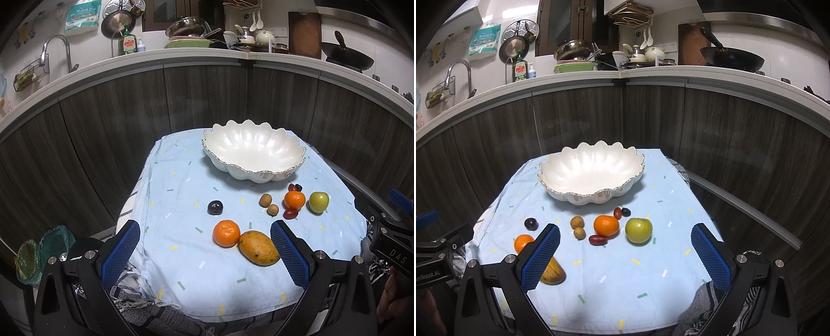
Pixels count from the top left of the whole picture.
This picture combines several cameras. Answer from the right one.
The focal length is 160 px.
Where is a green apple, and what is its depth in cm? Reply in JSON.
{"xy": [638, 229], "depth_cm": 25.3}
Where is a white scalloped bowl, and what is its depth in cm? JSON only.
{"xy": [592, 174], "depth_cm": 47.6}
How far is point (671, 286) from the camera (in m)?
0.192
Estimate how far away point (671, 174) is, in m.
0.461
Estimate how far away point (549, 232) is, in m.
0.091
